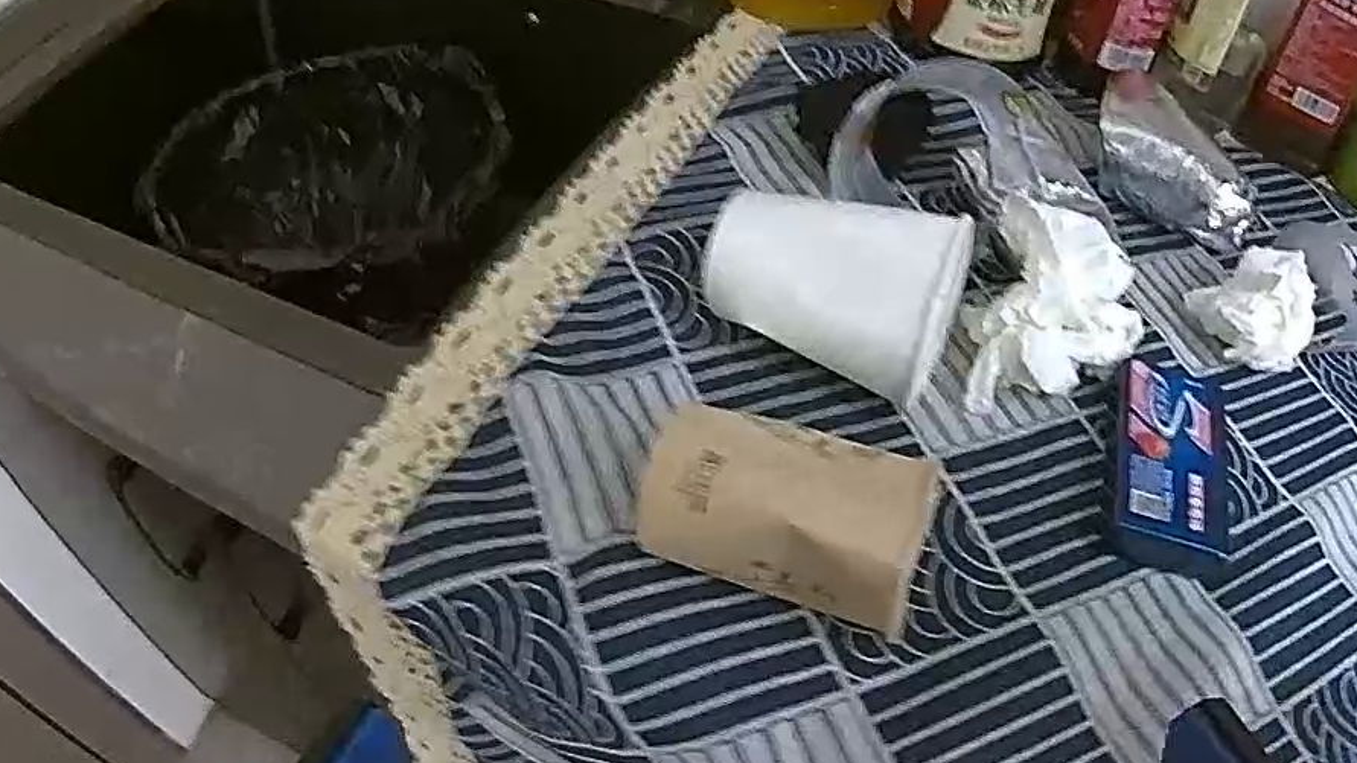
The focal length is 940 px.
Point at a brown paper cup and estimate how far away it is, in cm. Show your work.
Pixel: (783, 513)
Endpoints: (641, 471), (922, 553)
Size in pixels = √((922 − 641)² + (553 − 471)²) = 293 px
Actual size ≈ 8.8 cm
Depth = focal length × actual size ÷ size in pixels = 940 × 8.8 ÷ 293 = 28.2 cm
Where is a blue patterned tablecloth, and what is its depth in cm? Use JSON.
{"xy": [1092, 651], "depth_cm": 31.9}
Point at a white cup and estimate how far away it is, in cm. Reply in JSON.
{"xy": [836, 291], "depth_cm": 33.7}
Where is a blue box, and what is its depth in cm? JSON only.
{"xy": [1170, 465], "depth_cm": 35.0}
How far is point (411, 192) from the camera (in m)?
0.623
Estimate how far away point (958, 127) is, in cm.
49.6
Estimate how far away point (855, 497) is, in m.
0.282
